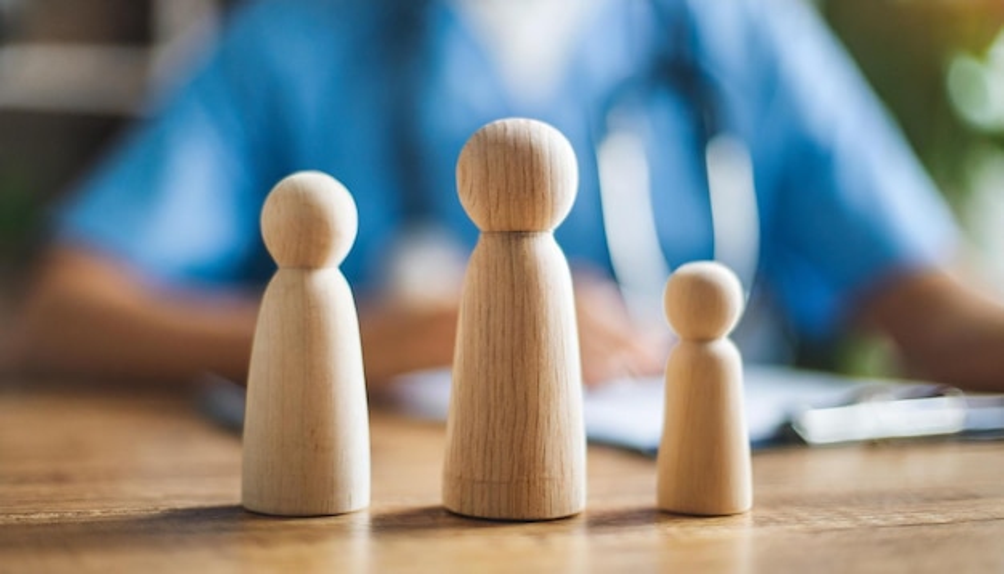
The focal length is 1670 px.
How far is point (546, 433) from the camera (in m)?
0.38
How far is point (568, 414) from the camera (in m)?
0.38
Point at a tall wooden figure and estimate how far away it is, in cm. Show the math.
Location: (517, 334)
Edges: (514, 517), (517, 119)
Span in the image = √((517 - 514)² + (517 - 119)²) = 398 px
Actual span ≈ 9.0 cm
Depth = focal length × actual span / span in the image = 1670 × 9.0 / 398 = 37.8 cm
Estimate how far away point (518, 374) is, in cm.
37.6
